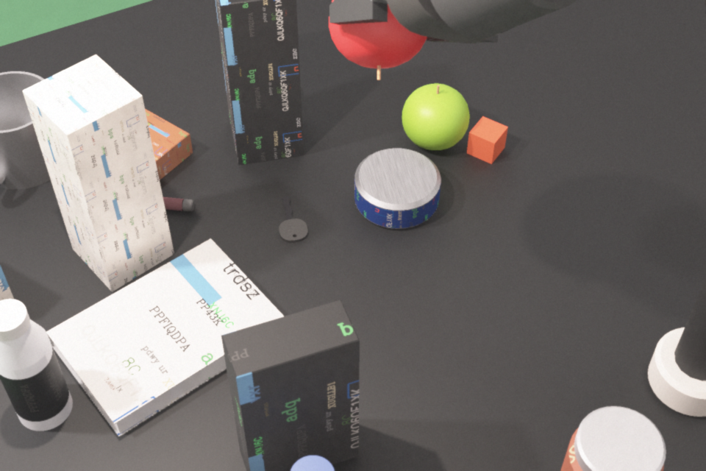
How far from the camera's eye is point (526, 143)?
42.77 inches

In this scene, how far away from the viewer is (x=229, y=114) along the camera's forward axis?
43.35 inches

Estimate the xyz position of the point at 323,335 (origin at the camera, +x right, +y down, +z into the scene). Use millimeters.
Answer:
(-21, 70, 721)

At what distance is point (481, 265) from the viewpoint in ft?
3.206

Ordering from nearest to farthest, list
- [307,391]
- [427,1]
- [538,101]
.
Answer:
[427,1] < [307,391] < [538,101]

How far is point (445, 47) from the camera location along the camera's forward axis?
3.910ft

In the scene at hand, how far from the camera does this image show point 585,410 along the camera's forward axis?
0.873 m

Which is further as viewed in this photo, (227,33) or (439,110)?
(439,110)

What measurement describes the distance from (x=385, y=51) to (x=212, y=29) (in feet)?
1.785

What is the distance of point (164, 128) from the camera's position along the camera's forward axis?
105.9 centimetres

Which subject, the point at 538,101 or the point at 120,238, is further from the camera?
the point at 538,101

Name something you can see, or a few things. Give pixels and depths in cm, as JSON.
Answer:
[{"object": "box", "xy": [296, 388], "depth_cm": 73.4}, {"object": "book", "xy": [159, 335], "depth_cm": 89.6}]

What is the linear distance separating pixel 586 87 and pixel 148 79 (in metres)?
0.492

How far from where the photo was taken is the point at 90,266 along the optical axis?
0.967m

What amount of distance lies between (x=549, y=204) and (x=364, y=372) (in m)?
0.275

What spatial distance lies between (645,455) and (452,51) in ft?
2.004

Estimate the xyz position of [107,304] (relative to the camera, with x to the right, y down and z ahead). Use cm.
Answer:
(-22.1, 6.2, 91.9)

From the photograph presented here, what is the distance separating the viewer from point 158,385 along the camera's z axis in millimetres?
863
